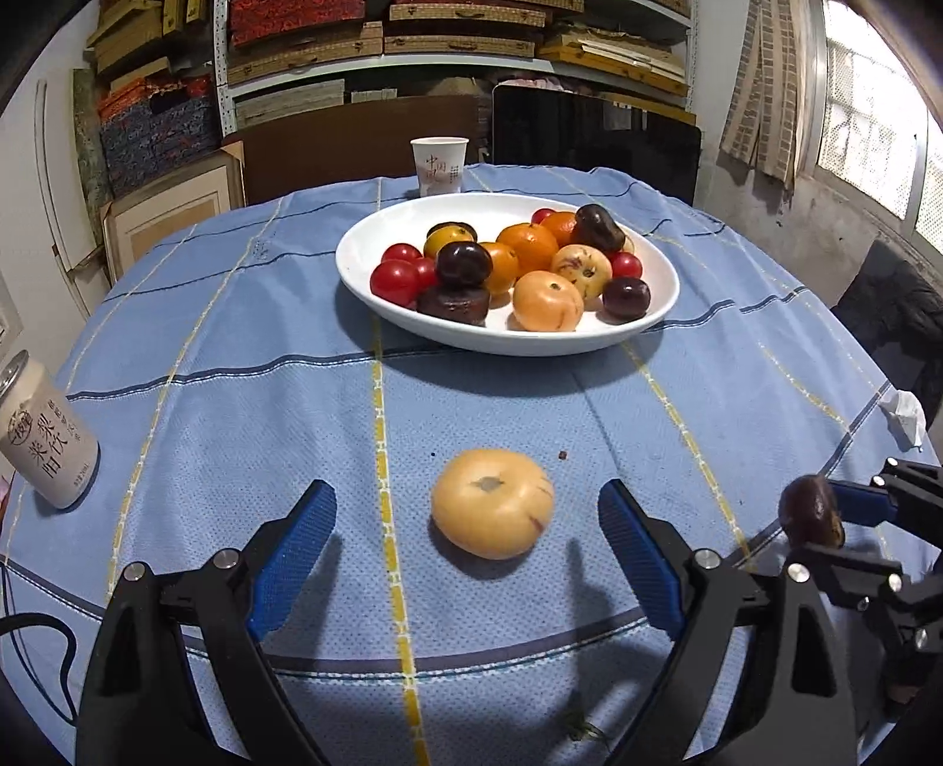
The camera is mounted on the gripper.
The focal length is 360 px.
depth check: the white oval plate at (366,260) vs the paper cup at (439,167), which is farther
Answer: The paper cup.
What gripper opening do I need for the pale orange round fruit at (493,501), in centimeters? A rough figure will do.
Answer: 4 cm.
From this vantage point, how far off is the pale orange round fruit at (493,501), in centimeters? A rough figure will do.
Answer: 11 cm.
